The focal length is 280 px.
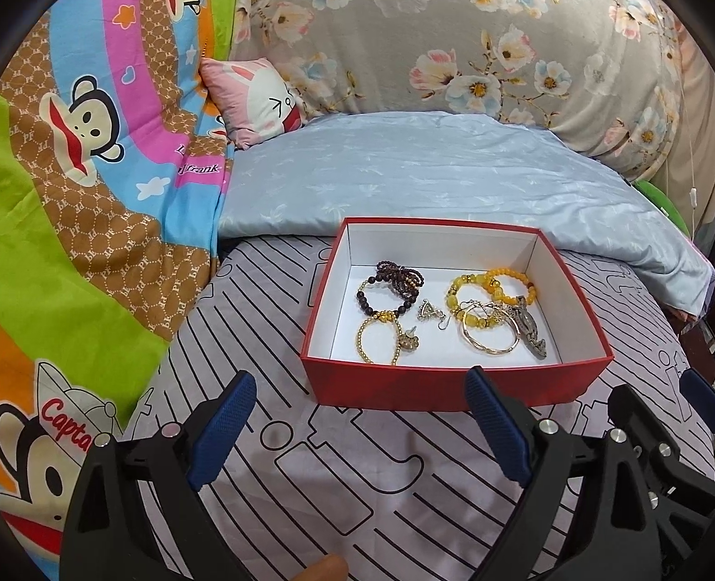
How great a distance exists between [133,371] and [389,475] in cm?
28.2

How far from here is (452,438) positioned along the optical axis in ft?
0.586

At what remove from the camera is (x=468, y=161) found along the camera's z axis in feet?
1.743

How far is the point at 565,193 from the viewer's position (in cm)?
43.1

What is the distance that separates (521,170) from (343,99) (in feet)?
2.413

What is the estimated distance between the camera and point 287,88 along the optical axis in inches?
31.44

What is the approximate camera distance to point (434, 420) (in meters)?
0.191

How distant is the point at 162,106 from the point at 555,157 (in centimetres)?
109.9

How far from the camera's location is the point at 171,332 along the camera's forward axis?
0.320 metres

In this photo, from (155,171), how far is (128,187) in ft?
0.238

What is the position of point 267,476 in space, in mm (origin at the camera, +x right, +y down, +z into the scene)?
(-65, 134, 162)

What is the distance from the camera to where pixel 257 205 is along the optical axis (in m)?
0.397

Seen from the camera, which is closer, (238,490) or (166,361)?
(238,490)

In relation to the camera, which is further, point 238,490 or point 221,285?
point 221,285

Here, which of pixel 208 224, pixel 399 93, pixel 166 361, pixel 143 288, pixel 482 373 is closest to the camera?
pixel 482 373

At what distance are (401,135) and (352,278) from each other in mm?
604

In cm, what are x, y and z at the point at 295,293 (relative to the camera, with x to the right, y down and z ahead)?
(-6.8, 0.3, 30.3)

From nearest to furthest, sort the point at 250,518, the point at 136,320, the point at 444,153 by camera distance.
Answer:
the point at 250,518 < the point at 136,320 < the point at 444,153

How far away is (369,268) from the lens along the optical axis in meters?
0.329

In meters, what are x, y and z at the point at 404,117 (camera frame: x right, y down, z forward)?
(0.170, -0.624, 0.863)

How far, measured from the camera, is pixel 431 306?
0.888ft

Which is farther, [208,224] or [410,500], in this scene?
[208,224]

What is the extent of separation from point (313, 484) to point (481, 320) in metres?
0.206
